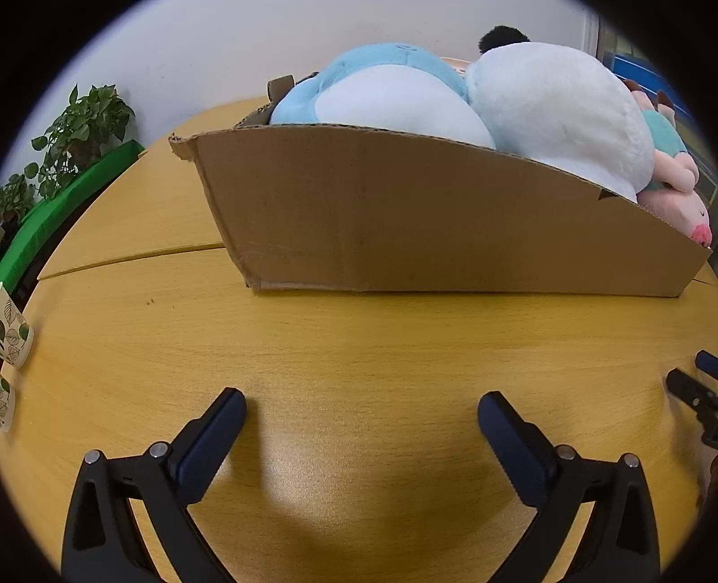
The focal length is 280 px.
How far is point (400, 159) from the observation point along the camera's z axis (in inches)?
3.16

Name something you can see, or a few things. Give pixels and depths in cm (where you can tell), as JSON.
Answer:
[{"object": "pink pig", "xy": [691, 215]}, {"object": "green strip", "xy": [67, 202]}, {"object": "brown cardboard box", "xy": [404, 215], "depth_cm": 10.1}]

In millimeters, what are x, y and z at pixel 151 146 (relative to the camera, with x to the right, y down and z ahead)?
(-485, -385, 421)

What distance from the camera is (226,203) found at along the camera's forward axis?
0.096 m

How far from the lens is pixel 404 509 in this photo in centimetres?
8.6

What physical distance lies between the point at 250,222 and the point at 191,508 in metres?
0.129

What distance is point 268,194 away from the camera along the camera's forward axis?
93mm

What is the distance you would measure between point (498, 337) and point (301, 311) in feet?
0.344

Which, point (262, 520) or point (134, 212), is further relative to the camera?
point (134, 212)

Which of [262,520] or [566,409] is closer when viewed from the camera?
[262,520]

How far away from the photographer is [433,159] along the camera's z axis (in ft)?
0.260

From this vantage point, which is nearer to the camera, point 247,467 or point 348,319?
point 247,467

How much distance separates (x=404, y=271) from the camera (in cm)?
13.0

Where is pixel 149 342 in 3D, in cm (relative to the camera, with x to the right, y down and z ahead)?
(-12.5, 1.9, 13.0)

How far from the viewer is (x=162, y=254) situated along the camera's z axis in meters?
0.180

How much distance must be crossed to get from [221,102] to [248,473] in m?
1.006

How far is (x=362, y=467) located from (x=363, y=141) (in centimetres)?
11.7

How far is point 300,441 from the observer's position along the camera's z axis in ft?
0.339
